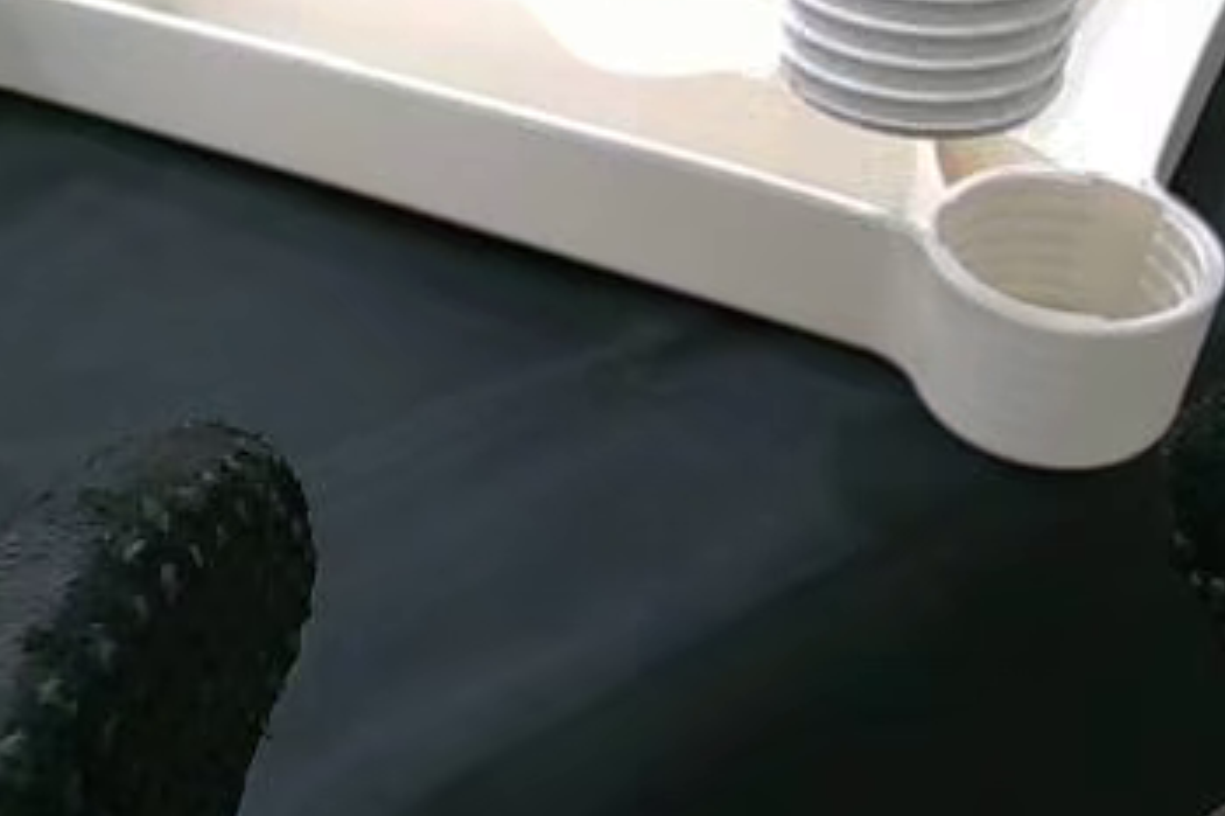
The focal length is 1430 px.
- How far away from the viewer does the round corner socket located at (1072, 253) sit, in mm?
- 248 millimetres
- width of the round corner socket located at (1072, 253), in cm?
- 4.4 centimetres
